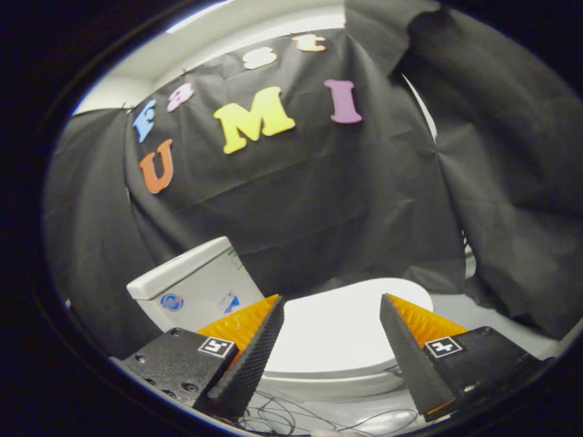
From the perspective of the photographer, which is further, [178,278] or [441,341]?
[178,278]

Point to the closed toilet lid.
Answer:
(336, 340)

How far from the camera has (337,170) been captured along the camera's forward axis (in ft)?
3.085

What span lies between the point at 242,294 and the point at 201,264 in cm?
16.7

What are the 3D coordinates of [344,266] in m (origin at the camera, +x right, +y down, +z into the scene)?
(0.292, 0.315, 1.062)

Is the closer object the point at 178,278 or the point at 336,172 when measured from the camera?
the point at 178,278

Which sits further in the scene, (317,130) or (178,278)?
(317,130)

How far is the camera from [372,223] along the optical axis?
38.82 inches

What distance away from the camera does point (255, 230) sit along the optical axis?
1041 millimetres

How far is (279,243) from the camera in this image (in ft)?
3.452

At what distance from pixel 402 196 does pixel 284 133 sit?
724mm

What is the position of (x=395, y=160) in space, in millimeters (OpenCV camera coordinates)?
(517, -349, 857)

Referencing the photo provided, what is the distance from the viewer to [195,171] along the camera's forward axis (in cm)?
98.0

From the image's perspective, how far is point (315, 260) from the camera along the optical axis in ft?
3.494

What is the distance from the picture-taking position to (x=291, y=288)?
112.2 cm

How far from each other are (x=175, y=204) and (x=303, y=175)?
0.789 m

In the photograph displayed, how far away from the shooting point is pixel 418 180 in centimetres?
82.2

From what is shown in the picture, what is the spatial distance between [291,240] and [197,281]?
26.48 inches
